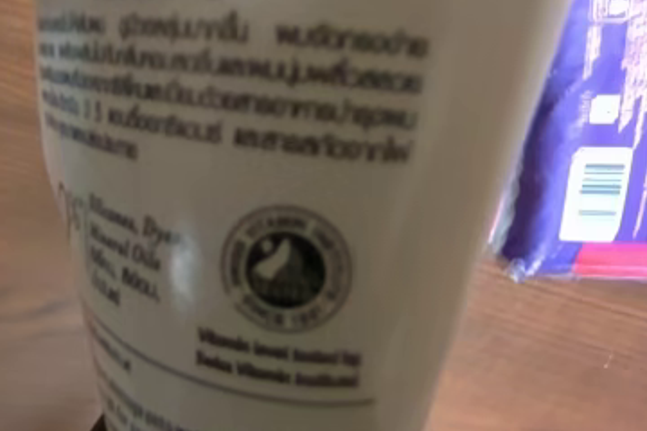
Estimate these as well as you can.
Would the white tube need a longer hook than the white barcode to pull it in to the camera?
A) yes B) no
B
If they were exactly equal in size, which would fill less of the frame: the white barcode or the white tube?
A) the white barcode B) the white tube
A
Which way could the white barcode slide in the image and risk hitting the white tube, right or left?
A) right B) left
B
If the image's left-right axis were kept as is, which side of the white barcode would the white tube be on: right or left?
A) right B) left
B
